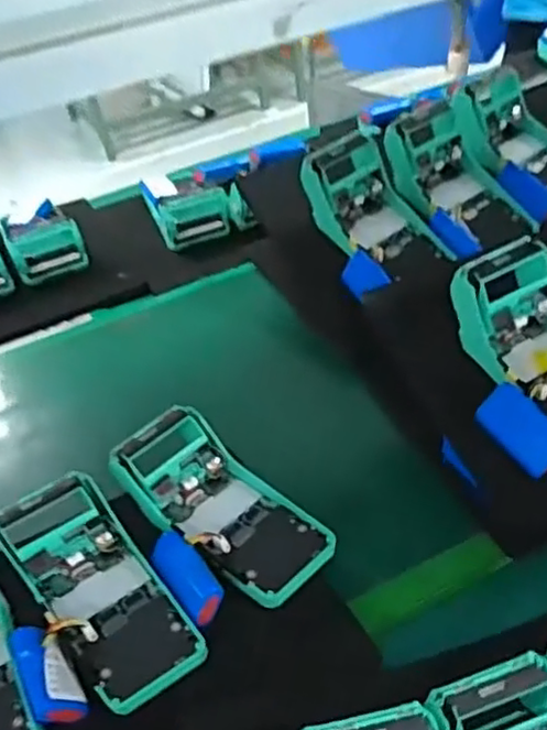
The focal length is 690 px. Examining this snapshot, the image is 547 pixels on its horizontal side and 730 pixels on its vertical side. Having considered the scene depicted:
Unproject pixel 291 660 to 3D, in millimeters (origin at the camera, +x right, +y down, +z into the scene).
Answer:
(10, 199, 438)

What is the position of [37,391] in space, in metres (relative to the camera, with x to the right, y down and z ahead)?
(-0.268, 0.041, 0.854)

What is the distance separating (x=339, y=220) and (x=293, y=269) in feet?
0.240

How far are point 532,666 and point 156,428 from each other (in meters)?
0.322

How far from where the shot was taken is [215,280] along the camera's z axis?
860 mm

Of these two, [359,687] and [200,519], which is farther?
[200,519]

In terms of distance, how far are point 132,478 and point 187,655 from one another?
14.3 centimetres

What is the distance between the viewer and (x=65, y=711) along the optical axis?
41.0 cm

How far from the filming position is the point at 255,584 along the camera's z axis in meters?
0.474

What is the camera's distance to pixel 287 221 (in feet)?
2.502

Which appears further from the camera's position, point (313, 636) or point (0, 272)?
point (0, 272)

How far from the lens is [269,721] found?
1.339 ft

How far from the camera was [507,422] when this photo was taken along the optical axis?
48.8cm

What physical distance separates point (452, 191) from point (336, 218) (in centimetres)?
14.1

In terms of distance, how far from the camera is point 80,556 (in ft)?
1.643

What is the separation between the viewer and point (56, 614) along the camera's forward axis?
474mm

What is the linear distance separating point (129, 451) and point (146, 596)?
10.7 cm

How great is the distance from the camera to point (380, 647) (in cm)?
44.7

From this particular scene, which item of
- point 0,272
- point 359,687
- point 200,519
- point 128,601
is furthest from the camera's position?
point 0,272

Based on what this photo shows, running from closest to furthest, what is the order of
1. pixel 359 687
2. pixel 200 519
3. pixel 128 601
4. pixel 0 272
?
pixel 359 687
pixel 128 601
pixel 200 519
pixel 0 272

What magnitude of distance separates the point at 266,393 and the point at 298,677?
52.0 cm

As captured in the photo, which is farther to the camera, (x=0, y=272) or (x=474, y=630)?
(x=0, y=272)

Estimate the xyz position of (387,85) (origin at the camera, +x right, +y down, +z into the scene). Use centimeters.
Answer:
(31.9, -71.3, 206.9)
